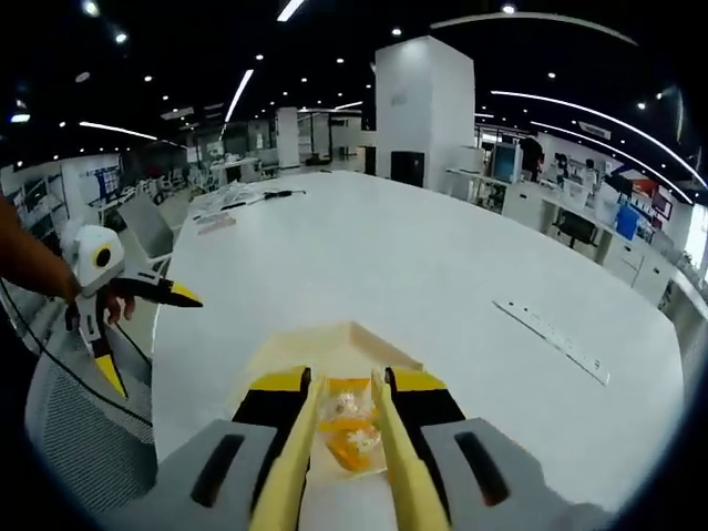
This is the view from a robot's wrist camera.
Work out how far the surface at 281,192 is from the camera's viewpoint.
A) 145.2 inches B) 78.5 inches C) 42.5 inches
C
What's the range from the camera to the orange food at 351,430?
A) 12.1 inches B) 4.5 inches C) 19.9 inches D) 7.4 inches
D
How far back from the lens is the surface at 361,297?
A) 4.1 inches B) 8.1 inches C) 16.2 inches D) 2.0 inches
C
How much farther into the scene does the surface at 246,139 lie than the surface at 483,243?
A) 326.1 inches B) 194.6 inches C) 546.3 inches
B
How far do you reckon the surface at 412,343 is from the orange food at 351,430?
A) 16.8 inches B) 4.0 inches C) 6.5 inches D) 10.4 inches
C
